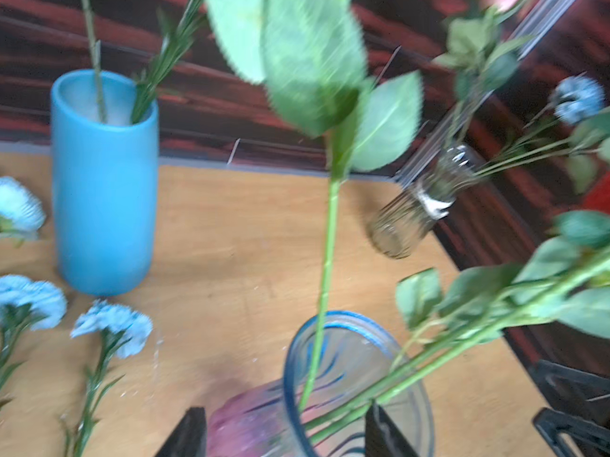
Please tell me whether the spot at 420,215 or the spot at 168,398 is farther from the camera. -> The spot at 420,215
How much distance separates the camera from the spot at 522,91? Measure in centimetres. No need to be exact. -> 69 cm
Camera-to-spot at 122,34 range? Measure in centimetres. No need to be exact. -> 37 cm
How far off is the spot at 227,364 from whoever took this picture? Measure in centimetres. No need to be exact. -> 37 cm
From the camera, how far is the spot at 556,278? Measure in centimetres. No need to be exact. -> 19 cm
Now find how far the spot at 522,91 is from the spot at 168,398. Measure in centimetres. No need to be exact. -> 82 cm
